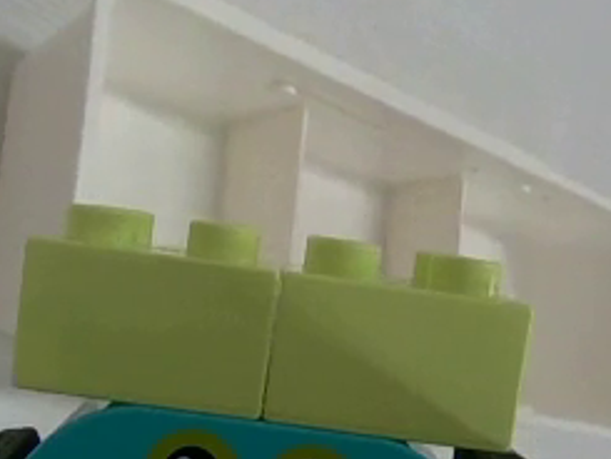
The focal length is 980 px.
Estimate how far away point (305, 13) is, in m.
0.366
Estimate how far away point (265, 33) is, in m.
0.269
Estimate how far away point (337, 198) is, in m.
0.370
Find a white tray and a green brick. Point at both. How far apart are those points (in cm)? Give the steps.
White tray: at (165, 103), depth ≈ 30.8 cm
Green brick: at (138, 323), depth ≈ 12.0 cm
Offset across the image ≈ 7.8 cm
Depth offset = 30.8 - 12.0 = 18.8 cm
Straight-line distance = sqrt(offset across the image^2 + depth offset^2) = sqrt(7.8^2 + 18.8^2) = 20.4 cm
